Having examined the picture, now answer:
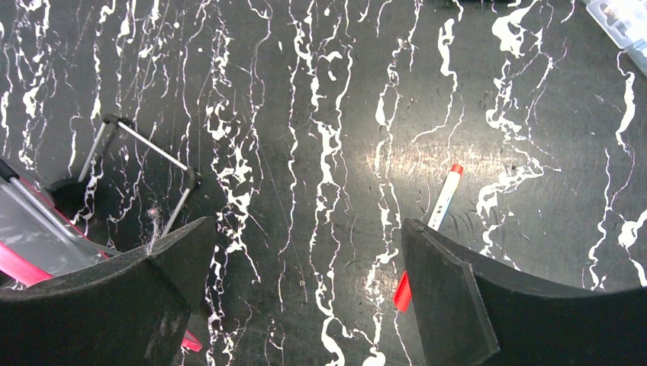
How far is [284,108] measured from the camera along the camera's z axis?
351 mm

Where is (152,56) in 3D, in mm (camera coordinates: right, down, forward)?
(-210, -160, 403)

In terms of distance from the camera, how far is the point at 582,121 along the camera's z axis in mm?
272

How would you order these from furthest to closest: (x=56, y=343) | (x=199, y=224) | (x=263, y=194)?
(x=263, y=194)
(x=199, y=224)
(x=56, y=343)

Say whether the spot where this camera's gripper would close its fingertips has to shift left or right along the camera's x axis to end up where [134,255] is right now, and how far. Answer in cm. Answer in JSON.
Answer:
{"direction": "left", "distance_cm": 4.9}

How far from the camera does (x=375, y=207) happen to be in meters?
0.32

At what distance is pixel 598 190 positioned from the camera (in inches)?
10.54

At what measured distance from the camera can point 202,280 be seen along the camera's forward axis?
0.426 feet

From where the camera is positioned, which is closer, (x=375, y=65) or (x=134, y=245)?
(x=375, y=65)

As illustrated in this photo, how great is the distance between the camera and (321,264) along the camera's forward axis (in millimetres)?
335

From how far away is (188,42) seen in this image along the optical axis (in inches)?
15.28

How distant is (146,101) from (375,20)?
287mm

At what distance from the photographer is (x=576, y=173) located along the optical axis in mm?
272

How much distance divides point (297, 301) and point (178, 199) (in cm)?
18.3

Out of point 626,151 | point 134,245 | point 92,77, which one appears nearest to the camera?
point 626,151

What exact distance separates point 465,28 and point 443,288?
0.926 feet

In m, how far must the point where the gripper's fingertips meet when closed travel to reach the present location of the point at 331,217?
0.18

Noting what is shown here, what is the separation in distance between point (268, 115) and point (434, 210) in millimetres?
196

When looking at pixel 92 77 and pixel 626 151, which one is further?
pixel 92 77

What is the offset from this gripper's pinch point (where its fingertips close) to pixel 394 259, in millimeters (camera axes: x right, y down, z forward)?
(75, 52, 165)

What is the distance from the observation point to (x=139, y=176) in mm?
405

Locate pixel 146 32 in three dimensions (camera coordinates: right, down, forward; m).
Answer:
(-0.221, -0.191, 0.407)

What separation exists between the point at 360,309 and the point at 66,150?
434mm

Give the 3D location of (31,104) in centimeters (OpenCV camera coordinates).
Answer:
(-41.4, -11.7, 46.3)

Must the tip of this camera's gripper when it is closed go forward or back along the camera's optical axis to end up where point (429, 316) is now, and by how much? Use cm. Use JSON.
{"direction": "back", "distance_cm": 3.7}

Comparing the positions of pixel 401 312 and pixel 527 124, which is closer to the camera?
pixel 527 124

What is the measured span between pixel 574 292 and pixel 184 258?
110mm
